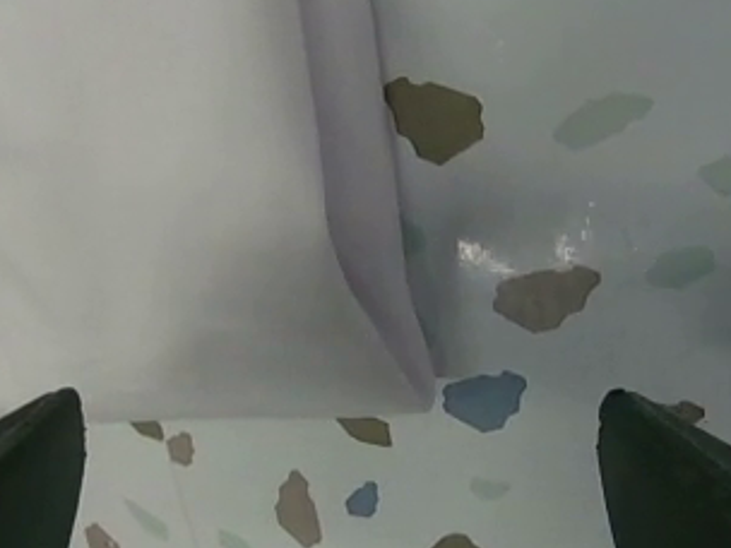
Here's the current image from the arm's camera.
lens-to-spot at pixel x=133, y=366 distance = 20 cm.
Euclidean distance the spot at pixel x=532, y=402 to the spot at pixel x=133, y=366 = 8 cm.
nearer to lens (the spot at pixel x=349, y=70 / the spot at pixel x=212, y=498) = The spot at pixel x=349, y=70.
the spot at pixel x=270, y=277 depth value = 18 cm.
